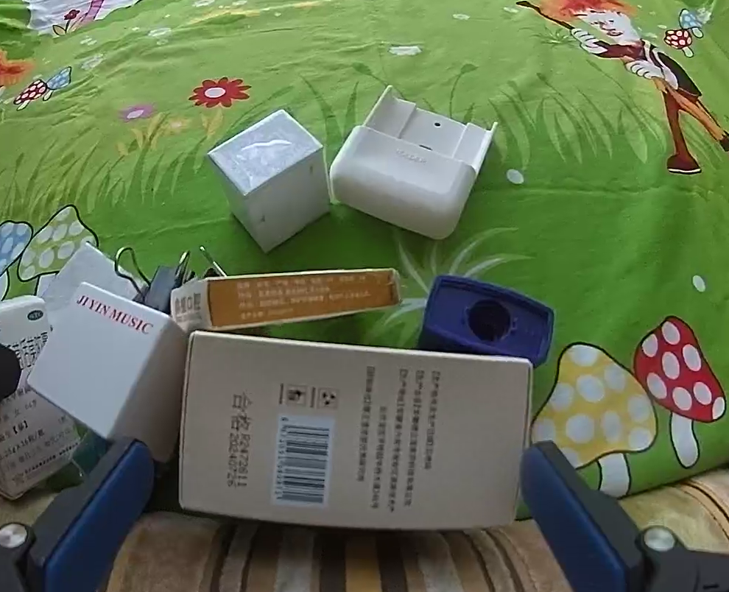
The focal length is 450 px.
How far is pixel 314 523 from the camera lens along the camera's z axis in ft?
0.361

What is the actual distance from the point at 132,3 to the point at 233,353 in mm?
442

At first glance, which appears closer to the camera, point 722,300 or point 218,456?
point 218,456

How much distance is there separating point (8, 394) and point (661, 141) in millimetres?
371

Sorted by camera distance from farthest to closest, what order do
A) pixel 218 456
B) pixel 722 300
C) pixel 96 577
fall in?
pixel 722 300, pixel 218 456, pixel 96 577

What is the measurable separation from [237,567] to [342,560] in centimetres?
3.3

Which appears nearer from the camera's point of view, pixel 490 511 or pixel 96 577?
pixel 96 577

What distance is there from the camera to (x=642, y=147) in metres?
0.242

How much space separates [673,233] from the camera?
213mm

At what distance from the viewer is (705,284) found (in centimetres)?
20.1

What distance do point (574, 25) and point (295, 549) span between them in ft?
1.368

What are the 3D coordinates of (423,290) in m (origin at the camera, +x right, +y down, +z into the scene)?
(0.026, -0.003, 0.201)

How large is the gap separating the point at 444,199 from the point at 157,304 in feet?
0.410

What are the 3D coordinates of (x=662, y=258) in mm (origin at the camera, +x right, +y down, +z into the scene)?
(161, -22, 206)

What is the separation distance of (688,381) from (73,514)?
0.804 ft

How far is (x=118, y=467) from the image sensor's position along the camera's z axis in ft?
0.289

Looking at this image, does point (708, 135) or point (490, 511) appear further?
point (708, 135)

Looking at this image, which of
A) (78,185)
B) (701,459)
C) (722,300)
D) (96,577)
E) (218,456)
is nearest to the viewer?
(96,577)

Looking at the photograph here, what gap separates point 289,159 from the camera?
176mm

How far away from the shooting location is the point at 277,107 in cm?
25.4

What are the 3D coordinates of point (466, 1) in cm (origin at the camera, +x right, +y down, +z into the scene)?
(8.9, -24.7, 31.6)

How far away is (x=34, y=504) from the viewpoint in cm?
12.6

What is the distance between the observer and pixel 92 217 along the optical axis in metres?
0.222
